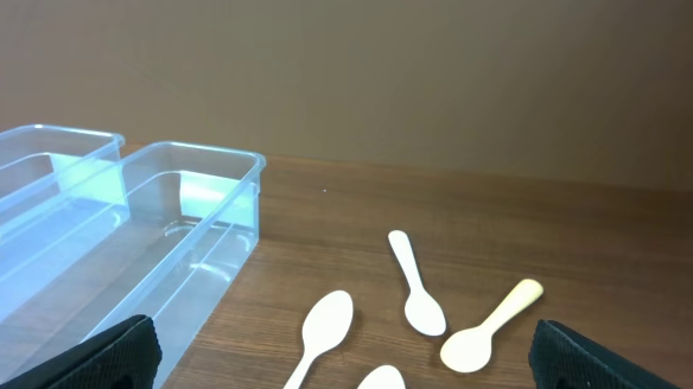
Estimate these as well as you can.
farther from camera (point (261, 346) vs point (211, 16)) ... Point (211, 16)
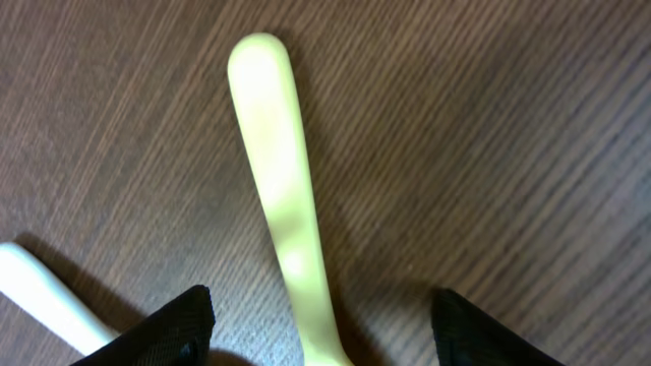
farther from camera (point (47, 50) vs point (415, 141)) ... Point (47, 50)
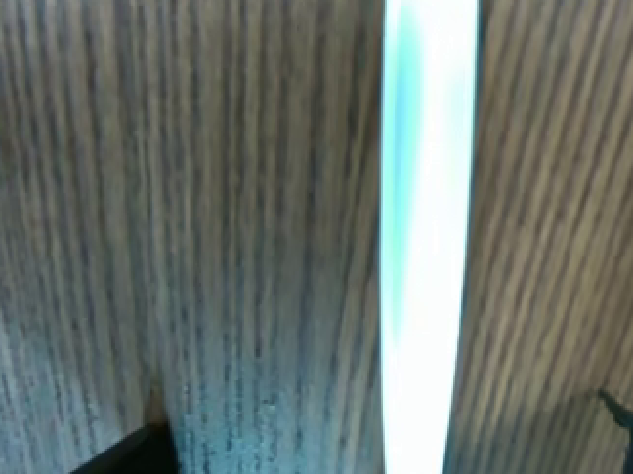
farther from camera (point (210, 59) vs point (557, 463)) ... Point (557, 463)
